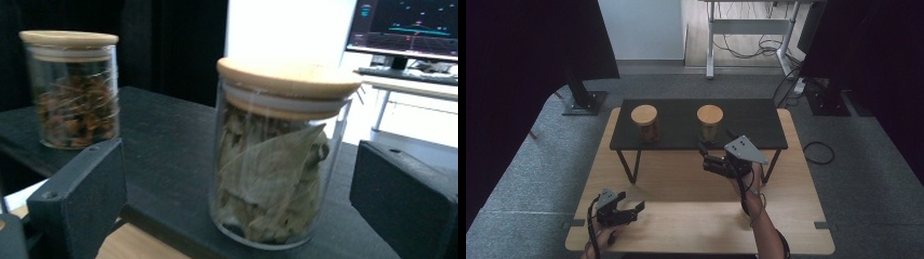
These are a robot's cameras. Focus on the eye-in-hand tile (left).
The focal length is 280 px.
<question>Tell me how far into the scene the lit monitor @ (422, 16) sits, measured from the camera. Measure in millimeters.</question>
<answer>The camera is 1492mm from the lit monitor @ (422, 16).</answer>
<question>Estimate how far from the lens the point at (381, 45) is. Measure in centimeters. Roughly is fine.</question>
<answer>Approximately 159cm.</answer>
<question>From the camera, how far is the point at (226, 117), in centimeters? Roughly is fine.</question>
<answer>Depth: 13cm.</answer>
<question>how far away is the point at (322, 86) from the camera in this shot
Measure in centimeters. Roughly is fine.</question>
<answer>It's 11cm away.</answer>
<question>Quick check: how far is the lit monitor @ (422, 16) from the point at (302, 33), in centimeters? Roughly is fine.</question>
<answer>It comes to 58cm.</answer>
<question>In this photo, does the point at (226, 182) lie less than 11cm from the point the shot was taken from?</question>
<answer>nope</answer>
